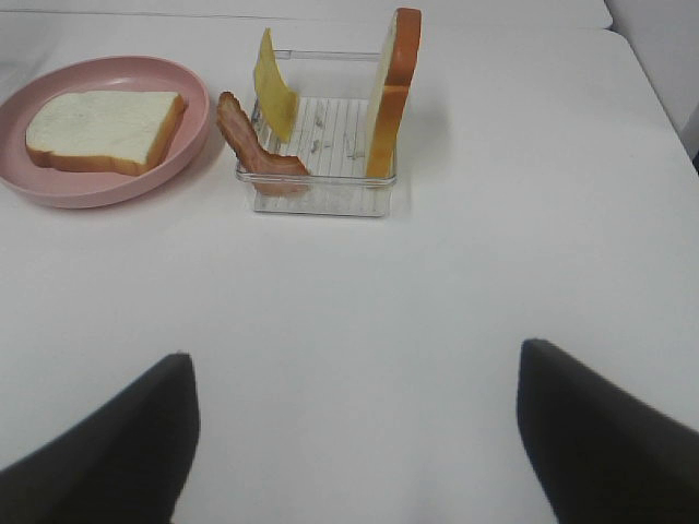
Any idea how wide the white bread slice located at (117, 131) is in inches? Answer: 5.4 inches
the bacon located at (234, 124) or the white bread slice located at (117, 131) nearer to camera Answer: the bacon
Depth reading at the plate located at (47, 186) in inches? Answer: 19.4 inches
